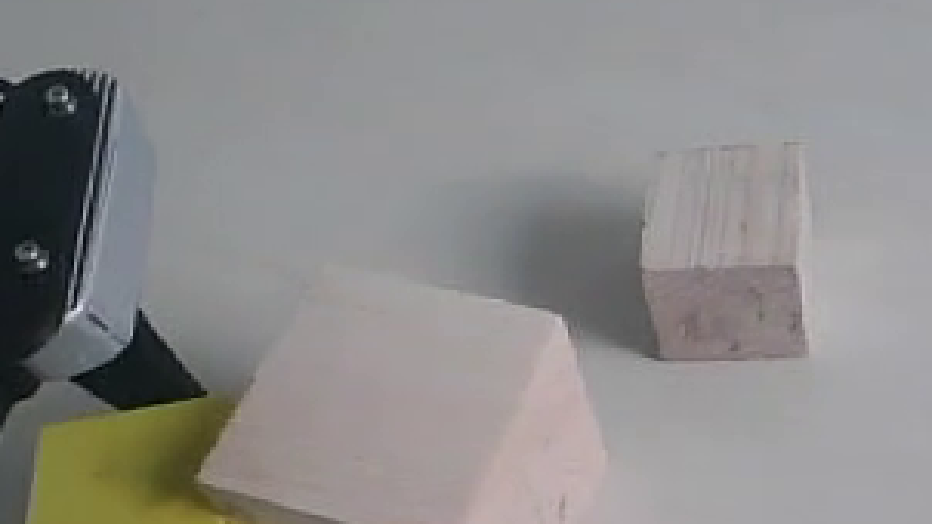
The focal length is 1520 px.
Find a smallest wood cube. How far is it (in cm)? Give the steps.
Pixel: (726, 226)
Edges: (725, 149), (725, 359)
Size in pixels = 359 - 149 = 210 px
Actual size ≈ 6.8 cm
Distance from the camera = focal length * actual size / size in pixels = 1520 * 6.8 / 210 = 49.2 cm
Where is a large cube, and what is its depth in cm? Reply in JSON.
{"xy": [411, 457], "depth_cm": 40.9}
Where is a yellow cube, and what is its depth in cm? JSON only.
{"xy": [124, 519], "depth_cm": 44.1}
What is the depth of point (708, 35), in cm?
59.0
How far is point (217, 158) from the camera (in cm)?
60.3
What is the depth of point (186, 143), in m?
0.611
